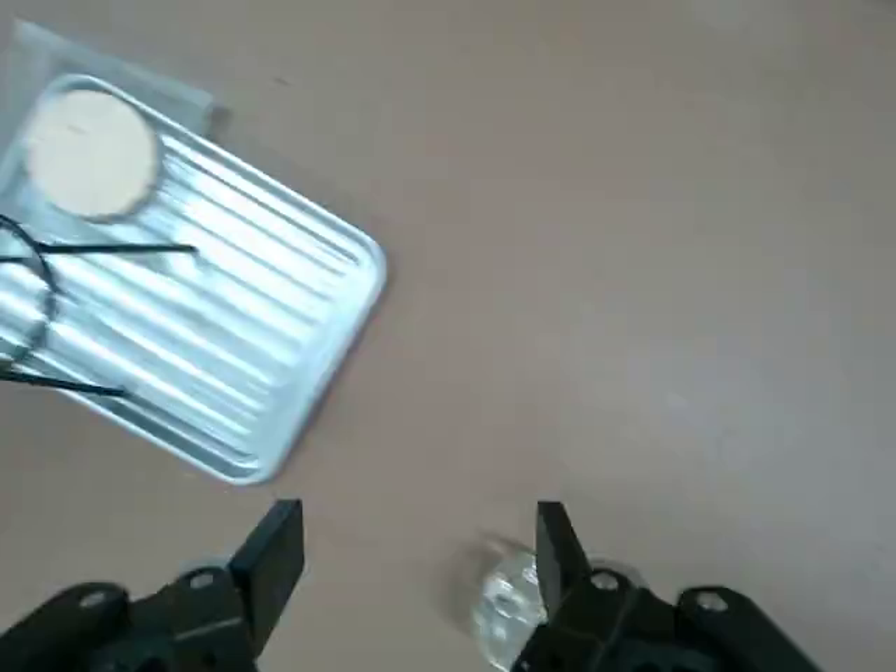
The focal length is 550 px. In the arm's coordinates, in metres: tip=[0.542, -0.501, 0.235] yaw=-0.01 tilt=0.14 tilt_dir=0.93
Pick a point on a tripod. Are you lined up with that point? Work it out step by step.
Tripod: at (118, 249)
Spot straight below the gripper: (417, 409)
Error right in the picture ≈ -0.208 m
Error up in the picture ≈ 0.113 m
Picture right, in the arm's axes = (cos(yaw), sin(yaw)) = (cos(-0.01), sin(-0.01)) = (1.000, -0.010)
Picture up, in the arm's axes = (-sin(yaw), cos(yaw)) = (0.010, 1.000)
Move = error right · picture right + error up · picture up = -0.208 · (1.000, -0.010) + 0.113 · (0.010, 1.000) = (-0.207, 0.115) m
Target = tip + move = (0.542, -0.501) + (-0.207, 0.115) = (0.335, -0.386) m
Distance to move = √((-0.207)² + 0.115²) = 0.237 m
Lined up (within 0.02 m)? 0.237 ≥ 0.02, so no
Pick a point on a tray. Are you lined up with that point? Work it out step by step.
Tray: at (212, 364)
Spot straight below the gripper: (417, 409)
Error right in the picture ≈ -0.145 m
Error up in the picture ≈ 0.033 m
Picture right, in the arm's axes = (cos(yaw), sin(yaw)) = (cos(-0.01), sin(-0.01)) = (1.000, -0.010)
Picture up, in the arm's axes = (-sin(yaw), cos(yaw)) = (0.010, 1.000)
Move = error right · picture right + error up · picture up = -0.145 · (1.000, -0.010) + 0.033 · (0.010, 1.000) = (-0.145, 0.034) m
Target = tip + move = (0.542, -0.501) + (-0.145, 0.034) = (0.397, -0.467) m
Distance to move = √((-0.145)² + 0.034²) = 0.149 m
Lined up (within 0.02 m)? 0.149 ≥ 0.02, so no
